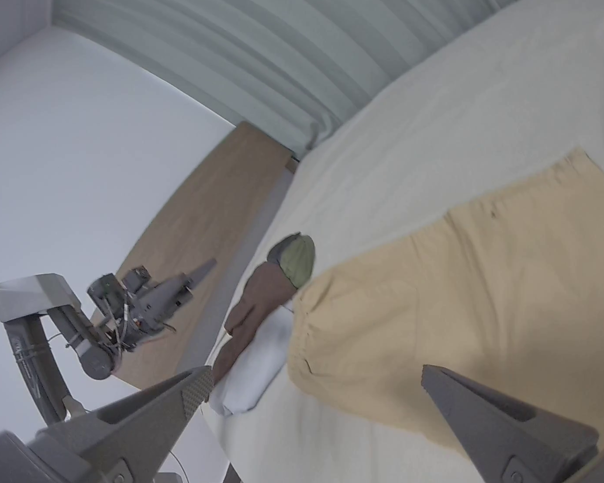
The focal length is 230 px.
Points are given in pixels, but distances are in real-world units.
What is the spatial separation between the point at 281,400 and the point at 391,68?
1.306 m

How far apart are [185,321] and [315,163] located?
3.043 ft

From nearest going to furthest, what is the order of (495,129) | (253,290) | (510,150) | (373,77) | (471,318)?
(471,318) → (510,150) → (495,129) → (253,290) → (373,77)

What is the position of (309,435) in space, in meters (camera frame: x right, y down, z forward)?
(0.007, 0.268, 0.251)

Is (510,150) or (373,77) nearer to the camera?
(510,150)

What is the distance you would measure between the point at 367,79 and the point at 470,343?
1207 mm

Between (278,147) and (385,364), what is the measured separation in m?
1.437

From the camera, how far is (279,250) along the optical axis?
63.8cm

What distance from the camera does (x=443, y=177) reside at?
31.9cm

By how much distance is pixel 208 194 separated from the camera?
1.088 m

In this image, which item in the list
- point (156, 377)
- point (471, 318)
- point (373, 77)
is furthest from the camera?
point (373, 77)

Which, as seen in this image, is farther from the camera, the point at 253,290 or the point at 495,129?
the point at 253,290

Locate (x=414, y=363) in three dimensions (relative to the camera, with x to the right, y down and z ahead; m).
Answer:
(0.108, 0.117, 0.185)

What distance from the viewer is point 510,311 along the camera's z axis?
0.135 meters

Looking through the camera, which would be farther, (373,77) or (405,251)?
(373,77)

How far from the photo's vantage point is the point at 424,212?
0.318 metres

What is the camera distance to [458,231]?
210mm

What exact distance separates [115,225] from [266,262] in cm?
77.8

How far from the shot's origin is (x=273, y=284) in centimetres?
55.6

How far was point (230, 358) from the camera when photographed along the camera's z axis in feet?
1.639

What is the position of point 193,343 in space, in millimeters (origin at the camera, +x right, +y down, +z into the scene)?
(-451, 413, 833)

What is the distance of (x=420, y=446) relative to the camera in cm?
14.4

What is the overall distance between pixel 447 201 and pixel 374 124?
1.952 ft
